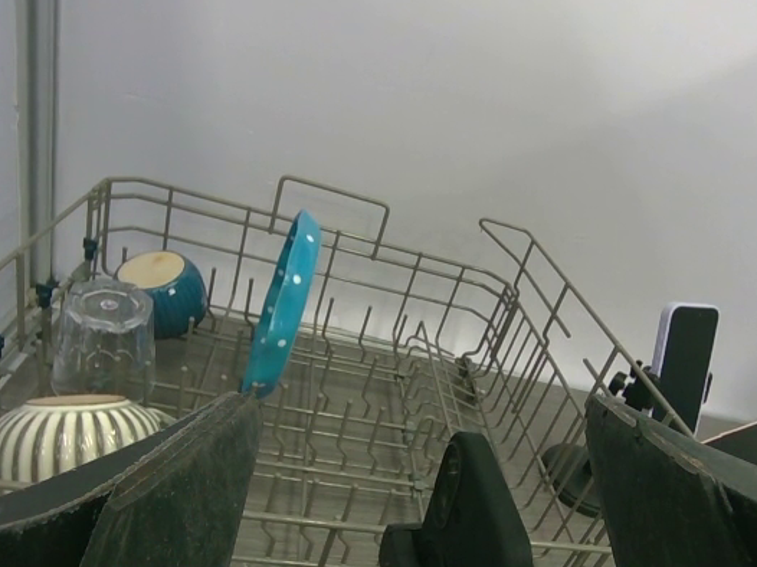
From the wrist camera view, how far is the blue plate at (287, 297) from the fingertips? In mm, please. Tell me briefly.
=> About 350 mm.
